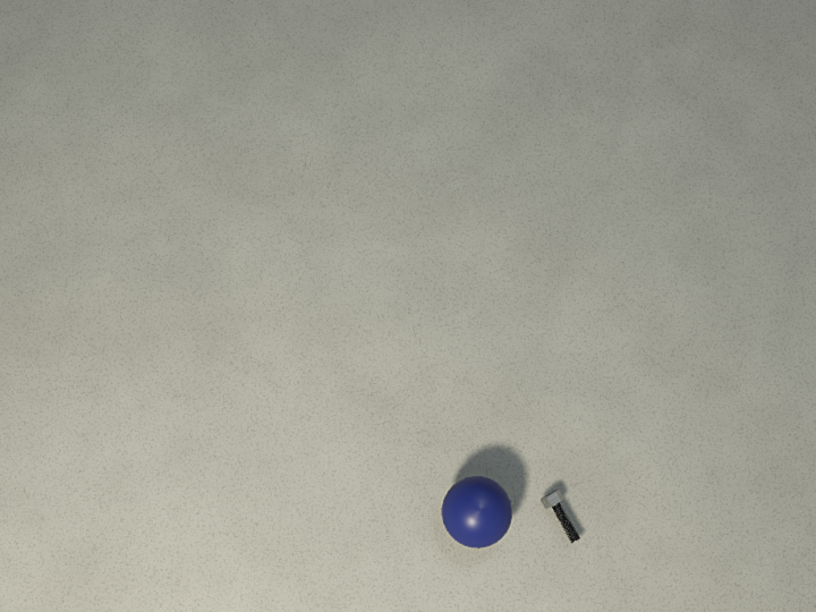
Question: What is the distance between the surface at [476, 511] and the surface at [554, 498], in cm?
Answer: 6.5

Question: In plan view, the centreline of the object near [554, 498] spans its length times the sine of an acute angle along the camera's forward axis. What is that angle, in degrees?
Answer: 61

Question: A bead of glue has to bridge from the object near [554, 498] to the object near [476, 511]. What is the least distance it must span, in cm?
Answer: 2.5

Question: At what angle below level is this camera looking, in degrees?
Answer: 74

